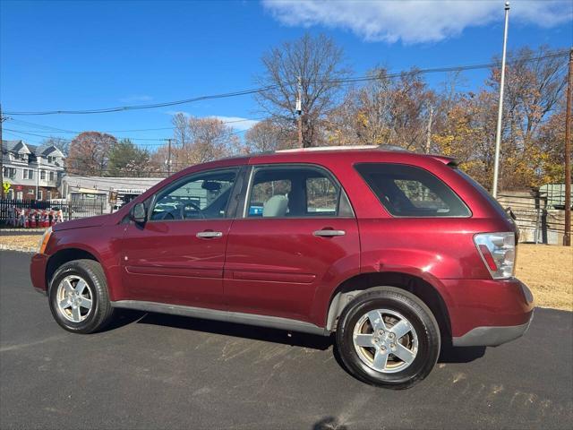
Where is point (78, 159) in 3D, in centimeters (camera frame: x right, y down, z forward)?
(-3774, -1014, 7319)

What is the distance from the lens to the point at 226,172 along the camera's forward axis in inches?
154

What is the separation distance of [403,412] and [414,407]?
121 mm

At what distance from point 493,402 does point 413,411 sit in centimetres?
66

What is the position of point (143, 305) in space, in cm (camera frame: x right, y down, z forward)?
(-142, 89, 401)

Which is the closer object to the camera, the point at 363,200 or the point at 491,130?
the point at 363,200

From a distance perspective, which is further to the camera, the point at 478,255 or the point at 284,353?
the point at 284,353

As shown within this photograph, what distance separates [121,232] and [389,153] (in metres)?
2.71

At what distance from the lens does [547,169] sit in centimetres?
2919

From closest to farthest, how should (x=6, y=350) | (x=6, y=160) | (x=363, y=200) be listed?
(x=363, y=200)
(x=6, y=350)
(x=6, y=160)

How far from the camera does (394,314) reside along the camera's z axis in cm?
314

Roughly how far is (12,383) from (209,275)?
174cm

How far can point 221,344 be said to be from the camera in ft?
13.3

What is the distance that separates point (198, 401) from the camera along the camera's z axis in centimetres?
296

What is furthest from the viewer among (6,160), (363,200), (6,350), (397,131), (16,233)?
(6,160)

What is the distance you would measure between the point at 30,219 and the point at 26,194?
163 feet

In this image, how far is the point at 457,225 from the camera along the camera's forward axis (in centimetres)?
298

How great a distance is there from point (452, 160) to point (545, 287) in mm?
5644

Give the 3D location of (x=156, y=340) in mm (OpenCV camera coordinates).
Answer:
(-1335, 1289, 4137)

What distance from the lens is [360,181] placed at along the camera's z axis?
3.36 metres

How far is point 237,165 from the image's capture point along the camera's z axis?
386 cm

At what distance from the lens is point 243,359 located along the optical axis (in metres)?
3.69

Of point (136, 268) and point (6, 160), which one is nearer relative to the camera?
point (136, 268)
